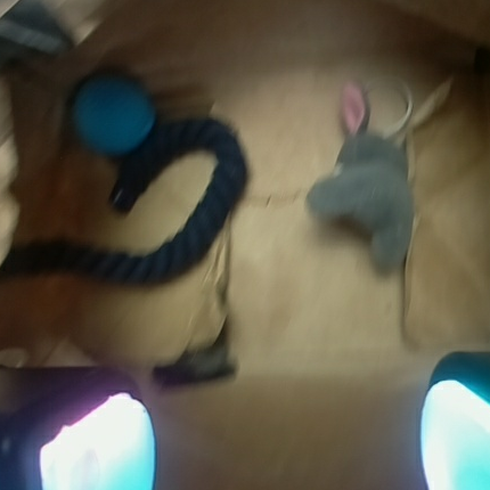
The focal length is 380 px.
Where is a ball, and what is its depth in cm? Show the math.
Location: (111, 109)
Endpoints: (82, 83), (142, 143)
Apparent span = √((142 - 82)² + (143 - 83)²) = 85 px
Real span ≈ 4.2 cm
Depth = focal length · real span / apparent span = 380 · 4.2 / 85 = 18.8 cm
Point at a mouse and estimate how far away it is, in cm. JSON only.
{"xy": [374, 190], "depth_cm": 17.2}
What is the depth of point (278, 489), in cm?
22.0
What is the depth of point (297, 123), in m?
0.218
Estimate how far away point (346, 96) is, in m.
0.198
